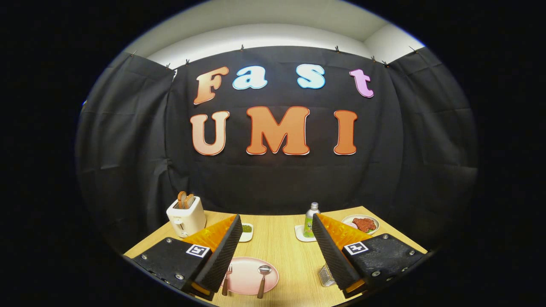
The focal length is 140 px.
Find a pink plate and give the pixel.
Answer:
(247, 277)

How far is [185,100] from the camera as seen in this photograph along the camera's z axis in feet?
2.409

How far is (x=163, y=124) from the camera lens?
0.731 metres

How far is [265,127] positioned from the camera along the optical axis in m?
0.728

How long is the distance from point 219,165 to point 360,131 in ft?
2.860

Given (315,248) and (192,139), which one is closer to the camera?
(315,248)

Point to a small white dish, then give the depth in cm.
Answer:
[246,232], 51.5 cm

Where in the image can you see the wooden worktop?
(281, 247)

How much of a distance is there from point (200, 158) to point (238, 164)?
0.260 meters

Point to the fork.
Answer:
(226, 279)

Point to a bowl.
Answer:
[361,224]

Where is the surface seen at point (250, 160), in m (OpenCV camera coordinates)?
(-0.141, 0.008, 0.764)

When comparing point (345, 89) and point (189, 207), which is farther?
point (345, 89)

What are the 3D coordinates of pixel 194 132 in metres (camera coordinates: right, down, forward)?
(-0.513, -0.195, 0.762)

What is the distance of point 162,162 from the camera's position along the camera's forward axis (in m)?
0.747

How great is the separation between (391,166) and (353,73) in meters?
0.763

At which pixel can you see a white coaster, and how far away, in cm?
(300, 234), 50.6 cm

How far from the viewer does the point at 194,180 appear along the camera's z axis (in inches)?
32.06

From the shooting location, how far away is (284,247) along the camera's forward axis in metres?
0.432

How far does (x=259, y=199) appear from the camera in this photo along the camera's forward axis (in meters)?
0.794

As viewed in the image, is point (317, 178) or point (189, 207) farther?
point (317, 178)

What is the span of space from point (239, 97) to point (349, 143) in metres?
0.702

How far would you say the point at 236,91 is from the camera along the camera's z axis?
0.711 meters
